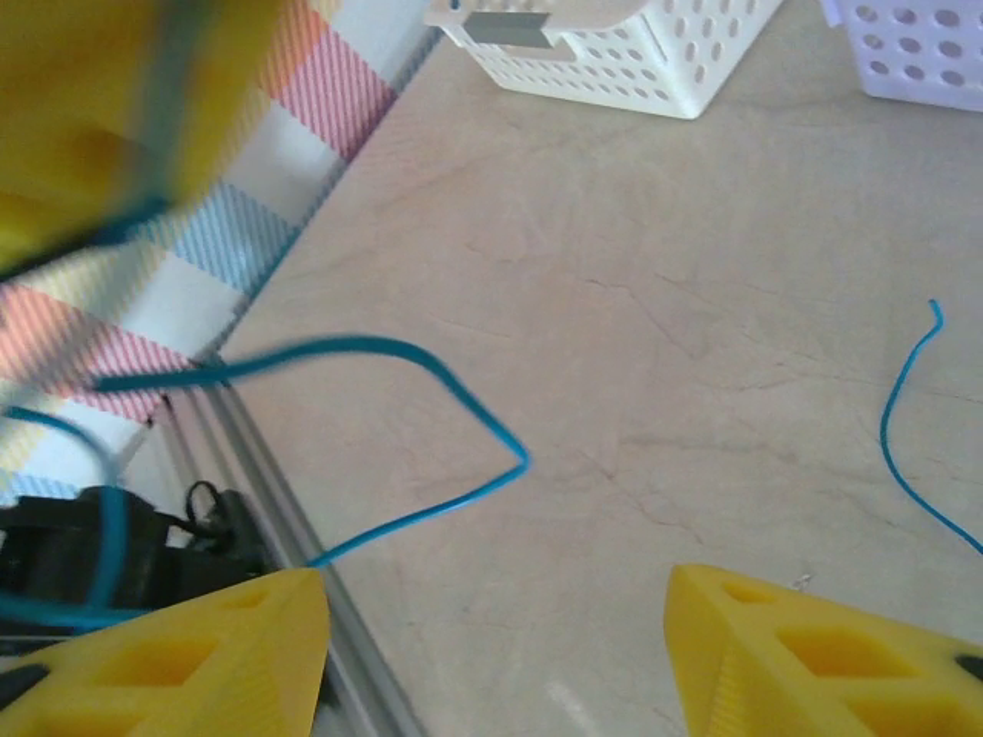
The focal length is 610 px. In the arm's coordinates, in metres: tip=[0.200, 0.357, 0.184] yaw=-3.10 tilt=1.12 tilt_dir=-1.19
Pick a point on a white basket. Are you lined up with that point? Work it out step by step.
White basket: at (661, 57)
Going straight down, the gripper lands at: (773, 678)
Error right in the image ≈ 0.029 m (as if seen from straight overhead; perspective puts the point's pixel left of the landing spot)
Error up in the image ≈ 0.272 m
Image right, in the arm's axes = (cos(yaw), sin(yaw)) = (cos(-3.10), sin(-3.10)) = (-0.999, -0.042)
Image up, in the arm's axes = (-sin(yaw), cos(yaw)) = (0.042, -0.999)
Move = error right · image right + error up · image up = 0.029 · (-0.999, -0.042) + 0.272 · (0.042, -0.999) = (-0.018, -0.273) m
Goal = tip + move = (0.200, 0.357) + (-0.018, -0.273) = (0.182, 0.084) m
Distance to move = √((-0.018)² + (-0.273)²) = 0.274 m
Lined up (within 0.02 m)? 0.274 ≥ 0.02, so no
